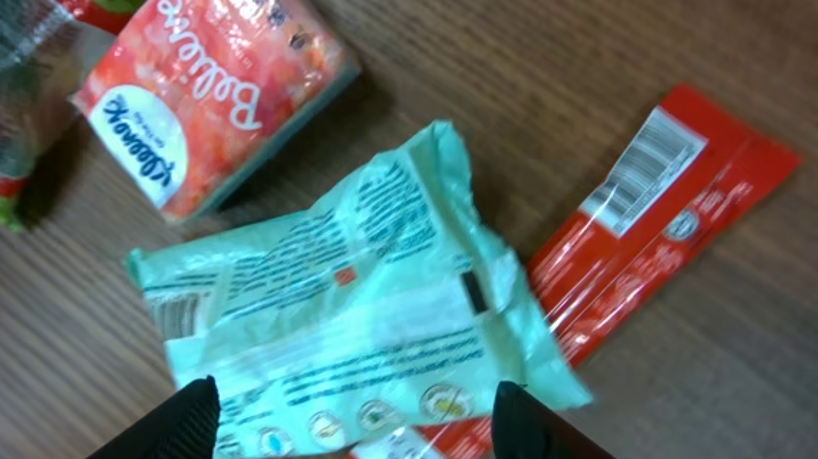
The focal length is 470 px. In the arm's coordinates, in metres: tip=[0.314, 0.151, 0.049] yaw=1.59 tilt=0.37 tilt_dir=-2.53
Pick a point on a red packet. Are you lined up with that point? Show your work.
Red packet: pixel (698, 168)
Spot straight below the gripper: (379, 347)
Gap right in the image ~ 0.081 m
Gap up in the image ~ 0.048 m
Image right, in the arm's axes = (cos(yaw), sin(yaw)) = (cos(1.59), sin(1.59)) = (-0.019, 1.000)
Image up, in the arm's axes = (-sin(yaw), cos(yaw)) = (-1.000, -0.019)
Move = gap right * image right + gap up * image up = 0.081 * (-0.019, 1.000) + 0.048 * (-1.000, -0.019) = (-0.050, 0.080) m
Target = tip + move = (0.314, 0.151) + (-0.050, 0.080) = (0.264, 0.231) m
Length of the move = sqrt((-0.050)**2 + 0.080**2) = 0.094 m
Lined up (within 0.02 m)? 0.094 >= 0.02, so no
